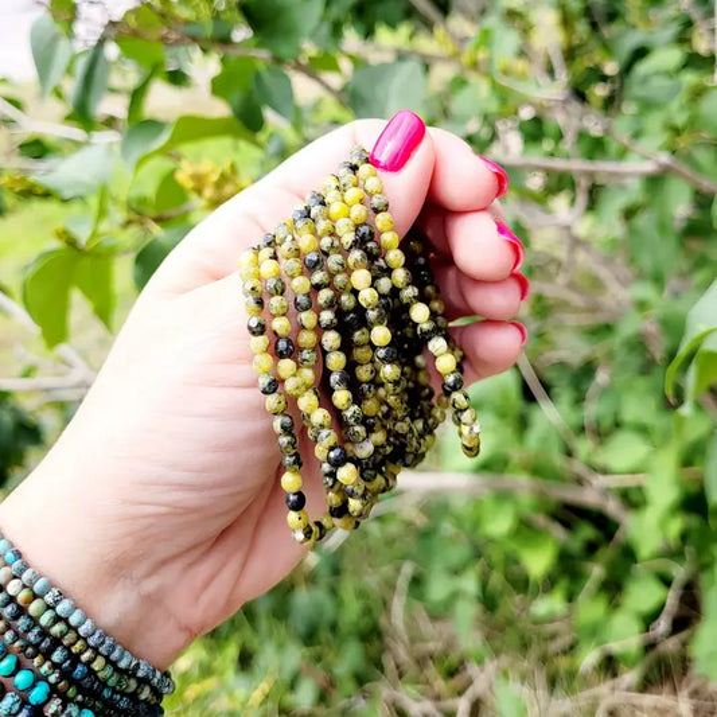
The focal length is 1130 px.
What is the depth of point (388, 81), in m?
0.43
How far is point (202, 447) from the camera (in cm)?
37.7
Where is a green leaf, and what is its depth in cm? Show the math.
Pixel: (50, 292)
Edge pixels: (47, 345), (53, 250)
Size in the image = sqrt((53 - 47)^2 + (345 - 250)^2) = 95 px
Real size: about 3.5 cm
Distance = focal length * real size / size in the image = 1130 * 3.5 / 95 = 41.6 cm
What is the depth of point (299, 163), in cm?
38.5
